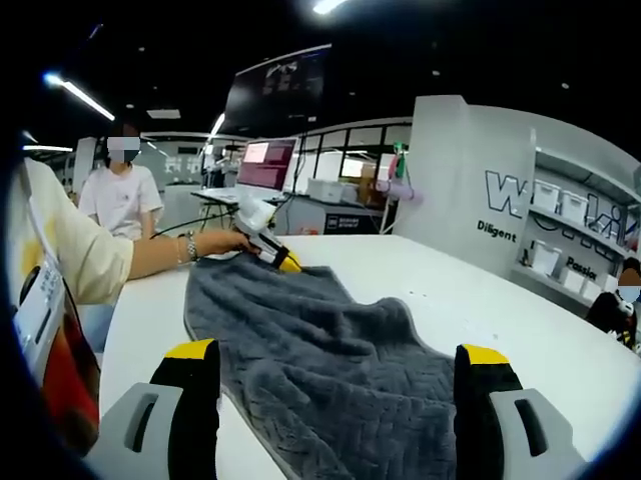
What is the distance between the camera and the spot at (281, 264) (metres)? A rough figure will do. It's about 0.45m away.
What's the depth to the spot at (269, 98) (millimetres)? 683mm, roughly.
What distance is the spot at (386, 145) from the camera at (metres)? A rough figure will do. The spot at (386, 145) sits about 3.75m away.
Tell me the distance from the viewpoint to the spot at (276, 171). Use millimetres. It's roughly 794mm from the lens.
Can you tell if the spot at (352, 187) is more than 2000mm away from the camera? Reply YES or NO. YES
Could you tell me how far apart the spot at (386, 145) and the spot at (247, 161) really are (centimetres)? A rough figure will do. That's roughly 360cm.
